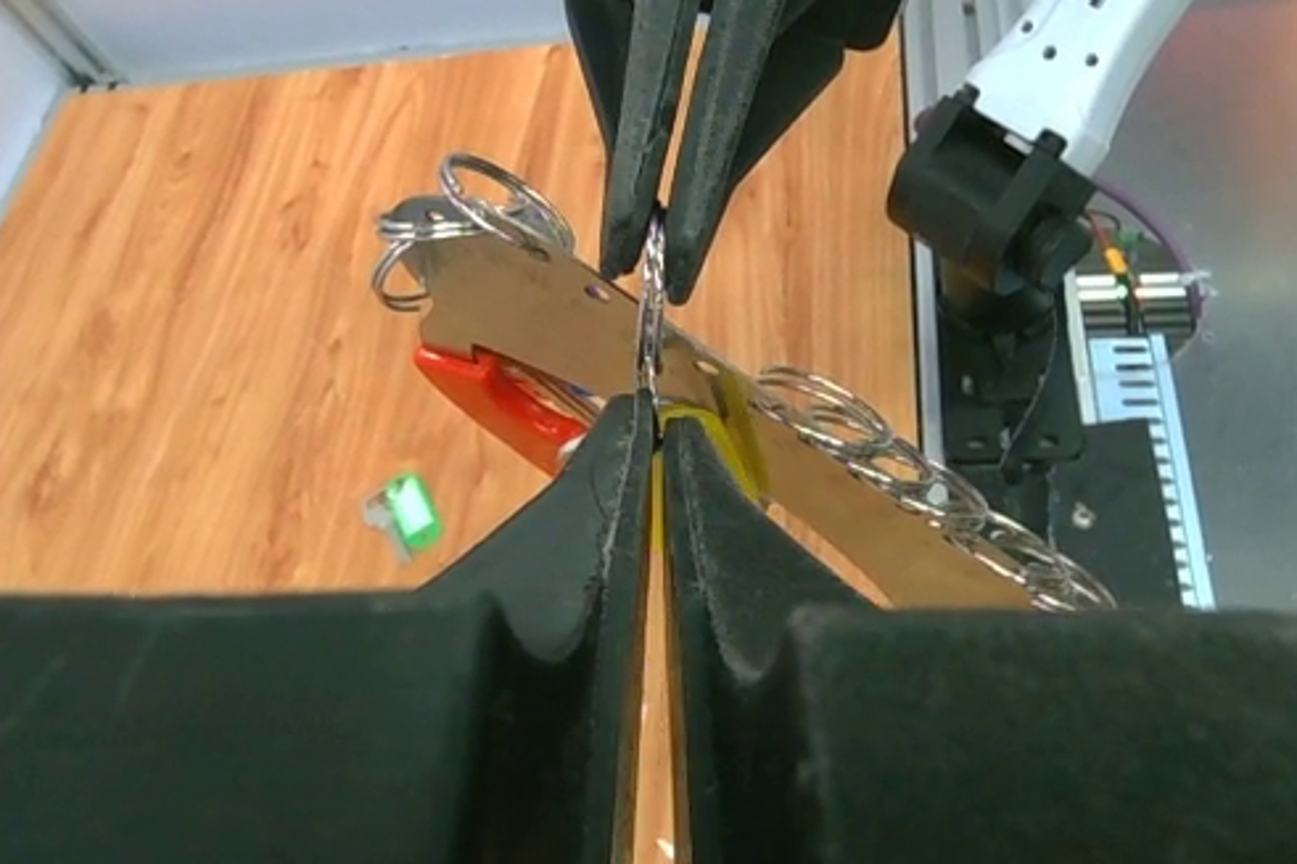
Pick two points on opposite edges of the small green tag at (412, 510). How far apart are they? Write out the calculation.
Real size ≈ 4.4 cm
Endpoints: (398, 477), (428, 545)
Size in the image = √((428 - 398)² + (545 - 477)²) = 74 px
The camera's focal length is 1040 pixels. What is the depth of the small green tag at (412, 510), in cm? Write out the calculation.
Depth = focal length × real size / size in the image = 1040 × 4.4 / 74 = 61.8 cm
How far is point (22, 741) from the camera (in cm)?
3.2
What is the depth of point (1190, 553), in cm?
49.7
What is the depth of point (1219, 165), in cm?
61.2
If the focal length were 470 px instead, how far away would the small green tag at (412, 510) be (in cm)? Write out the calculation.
Depth = focal length × real size / size in the image = 470 × 4.4 / 74 = 27.9 cm
